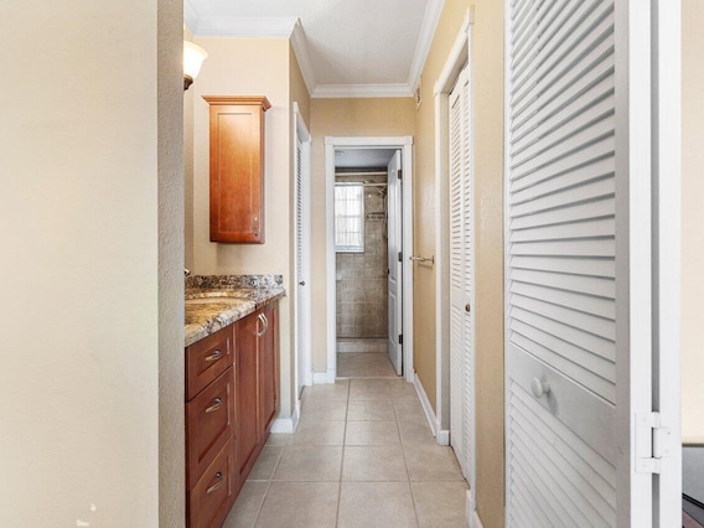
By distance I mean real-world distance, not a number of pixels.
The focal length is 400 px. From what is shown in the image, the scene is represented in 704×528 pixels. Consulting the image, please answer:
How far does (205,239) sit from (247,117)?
838 millimetres

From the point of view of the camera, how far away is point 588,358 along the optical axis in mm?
729

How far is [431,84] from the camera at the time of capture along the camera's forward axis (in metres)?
2.70

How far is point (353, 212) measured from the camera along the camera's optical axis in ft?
17.2

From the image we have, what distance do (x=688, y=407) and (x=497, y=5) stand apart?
1.30 meters

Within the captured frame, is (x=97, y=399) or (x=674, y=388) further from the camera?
(x=97, y=399)

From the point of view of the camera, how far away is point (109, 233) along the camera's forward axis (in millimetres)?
754

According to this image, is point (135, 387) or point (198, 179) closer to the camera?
point (135, 387)

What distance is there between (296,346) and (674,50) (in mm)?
2830

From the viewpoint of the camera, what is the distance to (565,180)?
2.66 ft

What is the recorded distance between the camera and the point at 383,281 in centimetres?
523

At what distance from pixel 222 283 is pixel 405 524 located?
5.72ft

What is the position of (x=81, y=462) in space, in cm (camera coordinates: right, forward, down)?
(-49, 74, 36)

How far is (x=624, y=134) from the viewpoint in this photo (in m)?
0.58

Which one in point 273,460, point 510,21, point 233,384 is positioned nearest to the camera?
point 510,21

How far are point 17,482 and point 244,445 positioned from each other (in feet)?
4.07

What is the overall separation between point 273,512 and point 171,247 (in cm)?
154

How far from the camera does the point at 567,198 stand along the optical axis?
81 cm

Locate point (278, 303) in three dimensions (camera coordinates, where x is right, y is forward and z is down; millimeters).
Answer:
(-487, 2664, 259)

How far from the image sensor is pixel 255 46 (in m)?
2.66

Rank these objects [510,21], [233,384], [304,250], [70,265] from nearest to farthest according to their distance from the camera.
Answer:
[70,265]
[510,21]
[233,384]
[304,250]

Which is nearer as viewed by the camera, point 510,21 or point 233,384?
point 510,21

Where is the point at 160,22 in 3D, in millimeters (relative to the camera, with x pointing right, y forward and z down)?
(-371, 786, -468)
